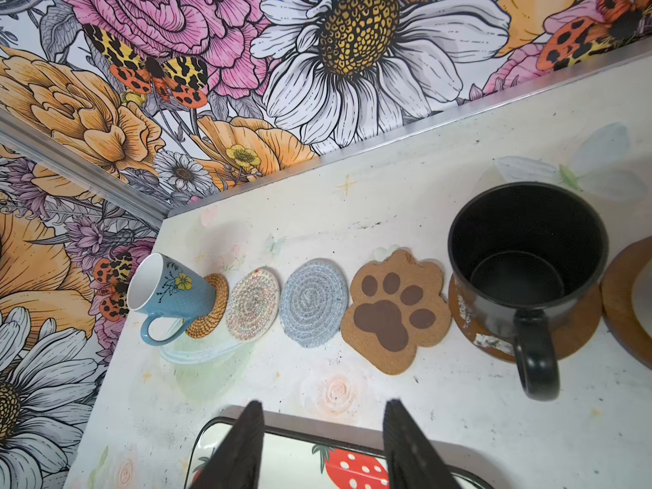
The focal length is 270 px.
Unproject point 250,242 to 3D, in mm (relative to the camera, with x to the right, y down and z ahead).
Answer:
(-134, -1, 482)

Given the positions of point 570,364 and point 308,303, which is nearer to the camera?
point 570,364

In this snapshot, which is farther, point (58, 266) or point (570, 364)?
point (58, 266)

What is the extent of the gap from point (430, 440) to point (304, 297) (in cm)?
20.1

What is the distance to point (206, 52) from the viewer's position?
0.376 m

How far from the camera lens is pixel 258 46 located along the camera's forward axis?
0.361 metres

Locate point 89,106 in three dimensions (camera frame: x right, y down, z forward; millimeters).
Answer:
(-406, -221, 477)

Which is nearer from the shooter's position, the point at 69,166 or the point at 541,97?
the point at 541,97

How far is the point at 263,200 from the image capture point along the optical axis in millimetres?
514

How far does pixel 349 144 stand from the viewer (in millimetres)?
482

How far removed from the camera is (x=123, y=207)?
2.222ft

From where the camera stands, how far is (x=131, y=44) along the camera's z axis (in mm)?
378

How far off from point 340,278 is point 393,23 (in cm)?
28.2

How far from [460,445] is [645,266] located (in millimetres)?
185

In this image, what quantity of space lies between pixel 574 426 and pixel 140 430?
0.558 m

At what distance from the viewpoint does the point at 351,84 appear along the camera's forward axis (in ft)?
1.277

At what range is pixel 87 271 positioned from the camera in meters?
0.599

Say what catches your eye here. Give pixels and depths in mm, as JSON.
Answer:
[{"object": "black mug", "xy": [527, 254], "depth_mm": 244}]
